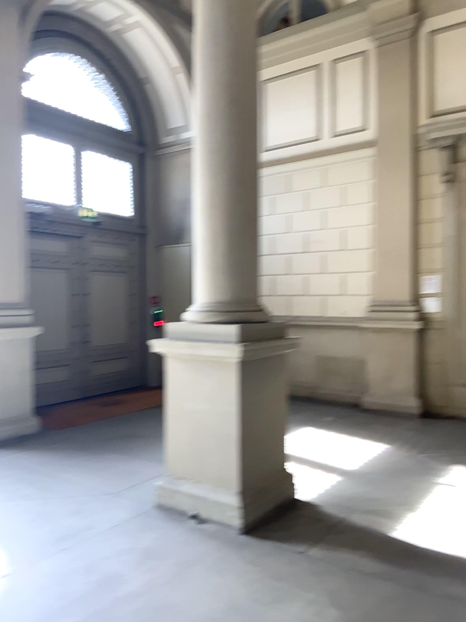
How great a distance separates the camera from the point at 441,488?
14.3ft

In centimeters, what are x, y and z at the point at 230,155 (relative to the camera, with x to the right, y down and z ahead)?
(-1, -112, 391)

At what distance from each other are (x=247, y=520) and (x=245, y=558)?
1.46 feet

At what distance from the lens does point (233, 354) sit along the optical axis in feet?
12.2

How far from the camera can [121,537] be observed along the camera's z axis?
3525 millimetres

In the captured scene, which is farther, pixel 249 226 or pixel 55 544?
pixel 249 226

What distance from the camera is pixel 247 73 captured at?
3.94m

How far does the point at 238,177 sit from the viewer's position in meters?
3.92

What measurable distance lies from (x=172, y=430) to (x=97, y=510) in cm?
82

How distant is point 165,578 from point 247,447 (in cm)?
110

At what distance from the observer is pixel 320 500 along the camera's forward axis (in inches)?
162

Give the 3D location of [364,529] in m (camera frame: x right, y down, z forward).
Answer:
(0.93, 1.58, 3.64)

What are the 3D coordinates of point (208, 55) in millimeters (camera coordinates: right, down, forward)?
(-179, -1907, 3979)

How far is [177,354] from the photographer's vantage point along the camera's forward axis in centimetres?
400

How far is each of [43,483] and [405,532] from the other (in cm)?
297

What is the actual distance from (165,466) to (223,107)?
112 inches

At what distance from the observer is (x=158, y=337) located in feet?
13.4

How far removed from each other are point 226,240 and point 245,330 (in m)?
0.70

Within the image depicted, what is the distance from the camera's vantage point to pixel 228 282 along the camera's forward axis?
12.9 ft

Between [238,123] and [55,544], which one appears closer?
[55,544]
